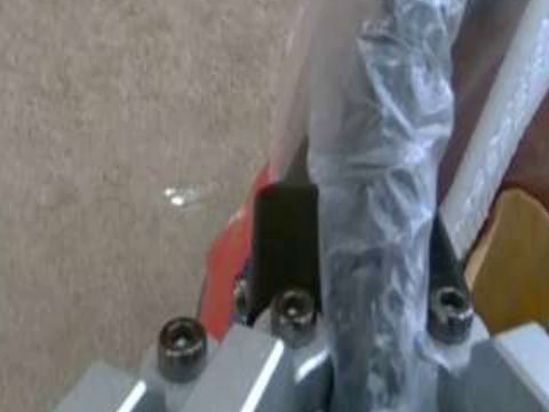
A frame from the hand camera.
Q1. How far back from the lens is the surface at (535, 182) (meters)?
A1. 0.239 metres

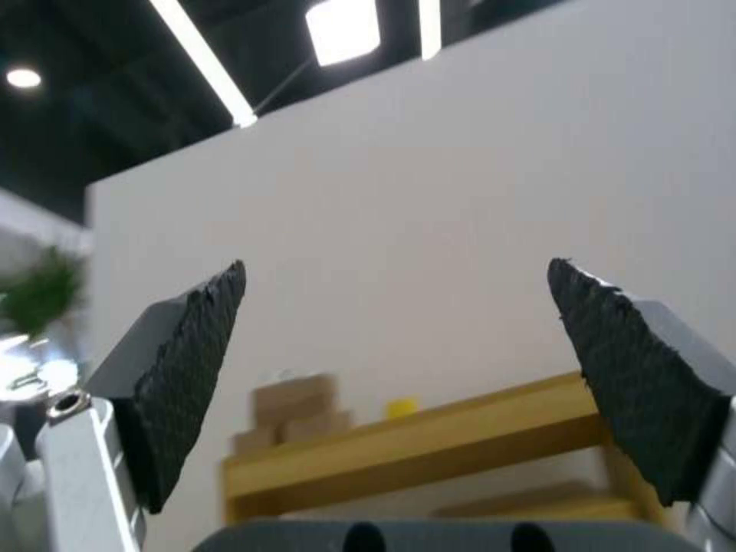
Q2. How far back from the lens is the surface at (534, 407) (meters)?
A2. 1.156 metres

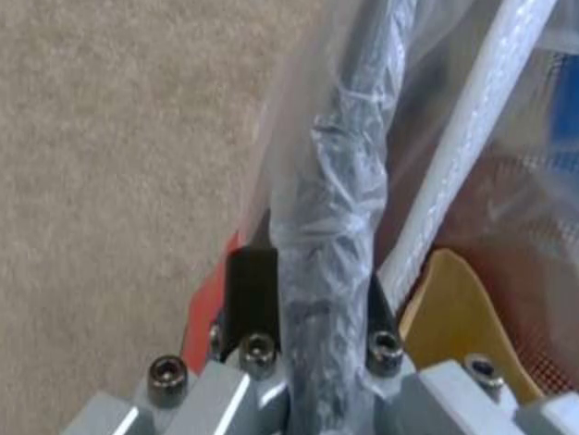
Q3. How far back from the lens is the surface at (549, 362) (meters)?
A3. 0.227 metres

